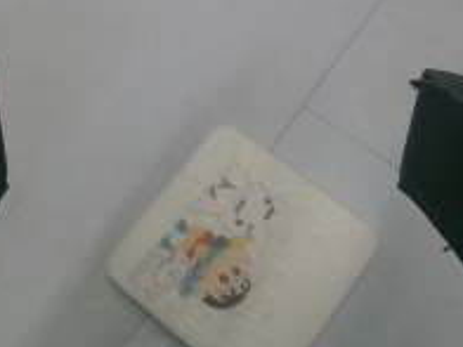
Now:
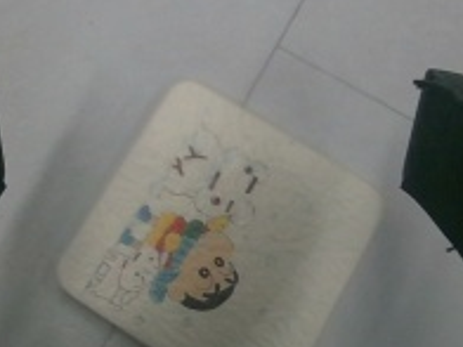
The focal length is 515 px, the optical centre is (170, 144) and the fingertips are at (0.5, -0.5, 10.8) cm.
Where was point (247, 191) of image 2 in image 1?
[265, 217]
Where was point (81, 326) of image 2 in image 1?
[121, 310]
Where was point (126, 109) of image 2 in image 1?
[176, 144]
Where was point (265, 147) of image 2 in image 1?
[284, 185]
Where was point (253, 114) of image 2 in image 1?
[277, 158]
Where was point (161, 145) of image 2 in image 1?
[200, 174]
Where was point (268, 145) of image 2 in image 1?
[286, 183]
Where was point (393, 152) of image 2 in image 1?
[391, 201]
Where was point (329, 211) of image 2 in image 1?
[332, 242]
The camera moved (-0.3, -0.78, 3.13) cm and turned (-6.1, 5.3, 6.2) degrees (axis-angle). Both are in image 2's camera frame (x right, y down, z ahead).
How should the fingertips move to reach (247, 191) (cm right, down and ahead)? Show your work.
Same point in image 1: (265, 217)
Lens distortion: small
Without the rotation = (265, 217) rotated by (6.1, -5.3, -6.2) degrees = (220, 153)
Shift in y = 153 - 191 = -38 px
Pixels from centre = 153 - 144 = 9 px
Depth = (focal length * move down - pixels from centre * move ahead) / shift = (515 * (-0.78) - 9 * 3.13) / (-38) = (-401.7 - 28.17) / (-38) = -429.87 / (-38) = 11.3 cm
Right of the camera = (x - centre x) * depth / focal length = (247 - 170) * 11.3 / 515 = 1.7 cm
Down from the camera = (y - centre y) * depth / focal length = (191 - 144) * 11.3 / 515 = 1.0 cm
From the fingertips = (right, down, depth) - fingertips = (1.7, 1.0, 11.3) - (0.5, -0.5, 10.8) = (1.2, 1.5, 0.5) cm
Between the fingers? maybe
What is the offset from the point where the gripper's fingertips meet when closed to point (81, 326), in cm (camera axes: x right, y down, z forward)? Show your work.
Same point in image 1: (121, 310)
Lens distortion: small
Without the rotation = (121, 310) rotated by (6.1, -5.3, -6.2) degrees = (90, 260)
Shift in y = 260 - 326 = -66 px
Pixels from centre = 260 - 144 = 116 px
Depth = (focal length * move down - pixels from centre * move ahead) / shift = (515 * (-0.78) - 116 * 3.13) / (-66) = (-401.7 - 363.08) / (-66) = -764.78 / (-66) = 11.6 cm
Right of the camera = (x - centre x) * depth / focal length = (81 - 170) * 11.6 / 515 = -2.0 cm
Down from the camera = (y - centre y) * depth / focal length = (326 - 144) * 11.6 / 515 = 4.1 cm
From the fingertips = (right, down, depth) - fingertips = (-2.0, 4.1, 11.6) - (0.5, -0.5, 10.8) = (-2.5, 4.6, 0.8) cm
Between the fingers? no
